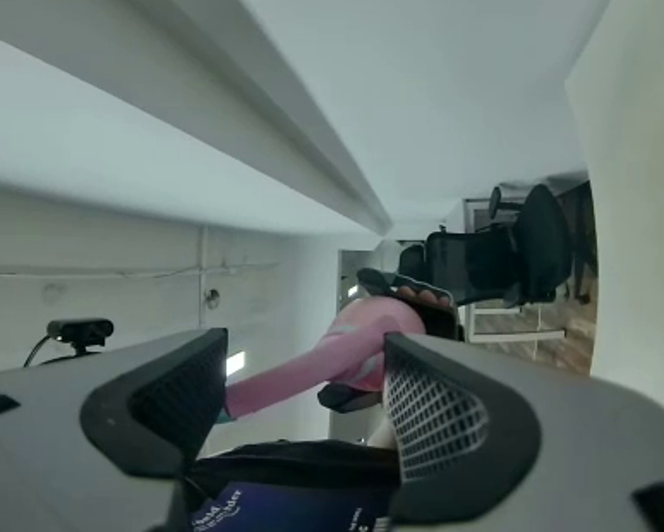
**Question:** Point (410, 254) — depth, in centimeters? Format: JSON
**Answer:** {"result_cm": 182.1}

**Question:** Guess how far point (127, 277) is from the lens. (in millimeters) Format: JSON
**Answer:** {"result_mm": 1779}

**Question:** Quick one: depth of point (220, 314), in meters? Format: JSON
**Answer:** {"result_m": 3.282}

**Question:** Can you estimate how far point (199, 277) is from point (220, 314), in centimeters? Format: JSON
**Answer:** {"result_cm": 78.4}

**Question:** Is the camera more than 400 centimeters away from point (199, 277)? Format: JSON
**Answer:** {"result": false}

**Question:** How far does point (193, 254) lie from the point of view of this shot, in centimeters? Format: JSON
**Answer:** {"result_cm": 253.8}

